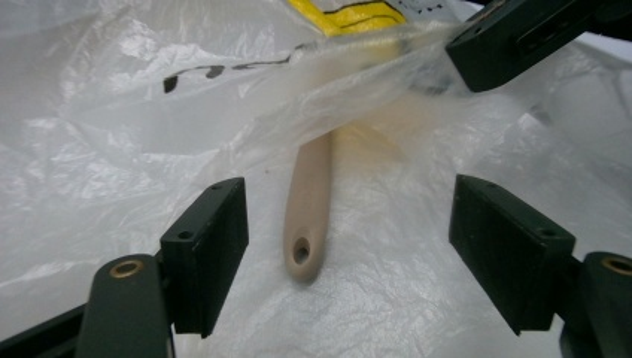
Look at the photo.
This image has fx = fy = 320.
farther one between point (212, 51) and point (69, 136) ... Point (212, 51)
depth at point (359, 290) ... 151 mm
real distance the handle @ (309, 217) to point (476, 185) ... 94 mm
